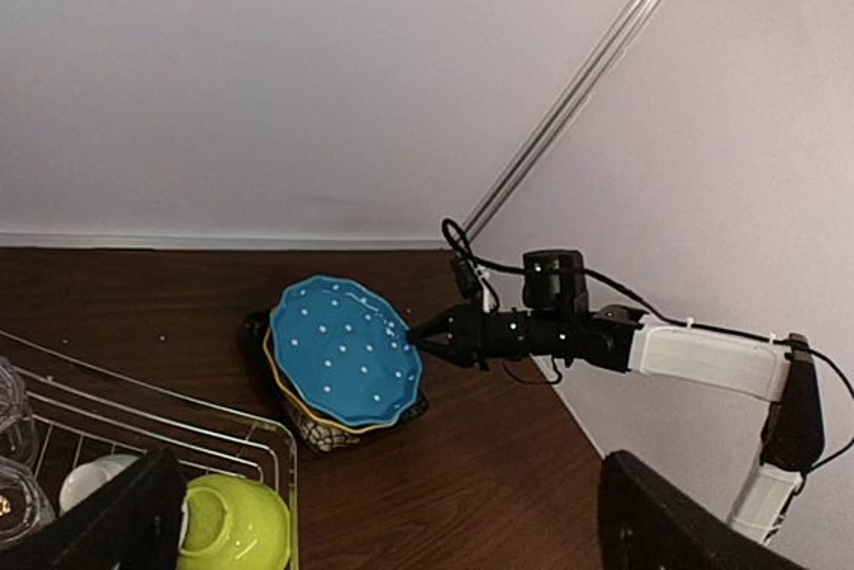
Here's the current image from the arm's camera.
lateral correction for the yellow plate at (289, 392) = left
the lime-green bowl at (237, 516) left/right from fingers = left: 110 mm
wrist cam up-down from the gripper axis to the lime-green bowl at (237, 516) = down: 238 mm
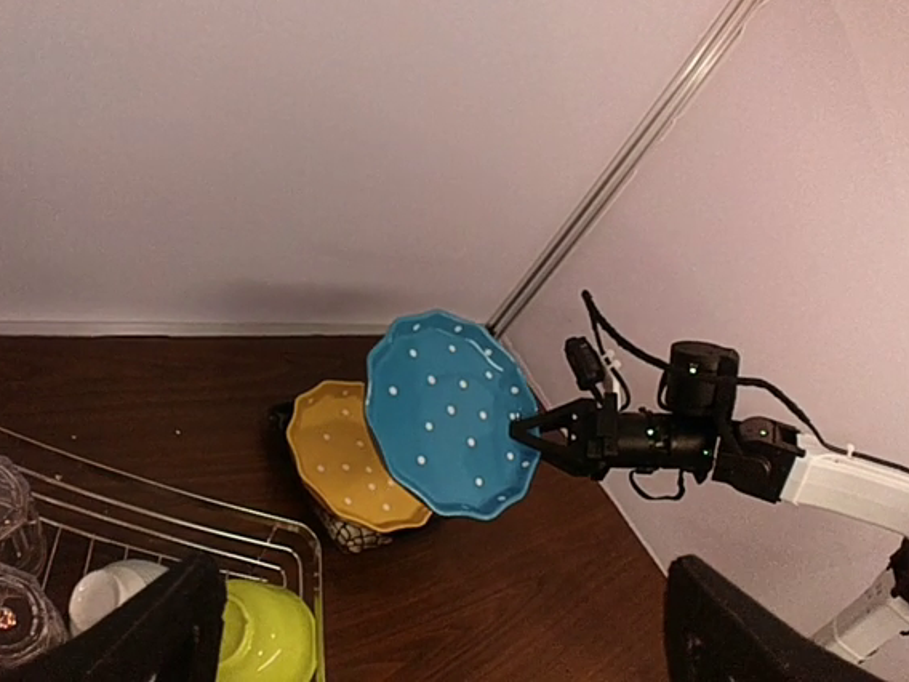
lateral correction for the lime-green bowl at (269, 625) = left
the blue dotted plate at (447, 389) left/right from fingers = right: 4 mm
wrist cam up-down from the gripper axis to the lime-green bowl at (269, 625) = down: 236 mm
